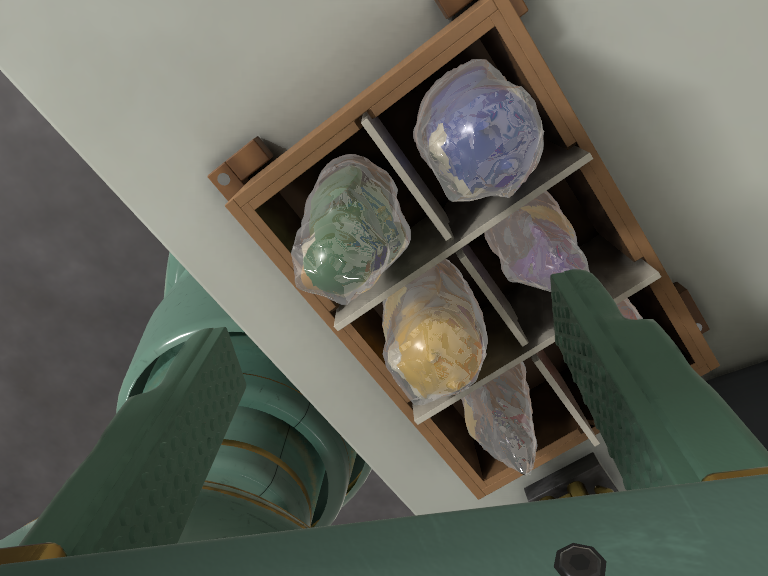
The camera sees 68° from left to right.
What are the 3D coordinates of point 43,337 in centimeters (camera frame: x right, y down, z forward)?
(-72.8, 10.6, 120.9)

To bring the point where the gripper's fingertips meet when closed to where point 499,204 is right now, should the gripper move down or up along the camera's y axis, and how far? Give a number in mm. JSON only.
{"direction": "up", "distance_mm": 47}

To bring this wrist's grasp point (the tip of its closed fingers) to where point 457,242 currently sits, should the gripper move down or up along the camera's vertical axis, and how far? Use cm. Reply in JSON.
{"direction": "up", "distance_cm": 3.1}

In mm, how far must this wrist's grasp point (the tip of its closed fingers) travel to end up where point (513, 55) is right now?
128

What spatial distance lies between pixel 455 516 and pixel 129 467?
69 millimetres

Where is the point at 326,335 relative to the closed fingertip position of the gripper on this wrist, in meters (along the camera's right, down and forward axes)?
(-0.034, 0.015, 0.168)

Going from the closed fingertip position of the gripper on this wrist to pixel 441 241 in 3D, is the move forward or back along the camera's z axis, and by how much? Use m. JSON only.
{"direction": "forward", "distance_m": 0.092}

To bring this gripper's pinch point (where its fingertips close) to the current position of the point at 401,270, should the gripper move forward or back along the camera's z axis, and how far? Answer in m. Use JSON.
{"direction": "forward", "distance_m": 0.095}

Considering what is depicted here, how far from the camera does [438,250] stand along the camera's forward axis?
238mm

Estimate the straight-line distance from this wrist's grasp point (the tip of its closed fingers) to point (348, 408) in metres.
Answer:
0.198

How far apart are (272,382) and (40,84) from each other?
0.367 meters

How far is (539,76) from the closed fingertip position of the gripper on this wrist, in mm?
129

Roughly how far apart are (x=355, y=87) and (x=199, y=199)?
9.7 cm

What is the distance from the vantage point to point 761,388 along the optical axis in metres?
0.310

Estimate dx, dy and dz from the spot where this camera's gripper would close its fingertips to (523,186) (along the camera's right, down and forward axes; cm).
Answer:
(5.6, -5.4, 8.2)

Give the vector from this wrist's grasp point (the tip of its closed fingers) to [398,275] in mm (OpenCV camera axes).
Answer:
(5, -17, 93)

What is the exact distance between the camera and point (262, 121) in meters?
0.275

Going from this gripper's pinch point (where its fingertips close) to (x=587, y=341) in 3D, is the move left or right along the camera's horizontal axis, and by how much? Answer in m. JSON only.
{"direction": "right", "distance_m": 0.040}

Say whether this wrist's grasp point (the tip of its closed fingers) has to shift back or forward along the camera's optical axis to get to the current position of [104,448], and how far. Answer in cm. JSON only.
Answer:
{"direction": "back", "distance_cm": 4.2}

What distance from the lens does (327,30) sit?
0.260 metres
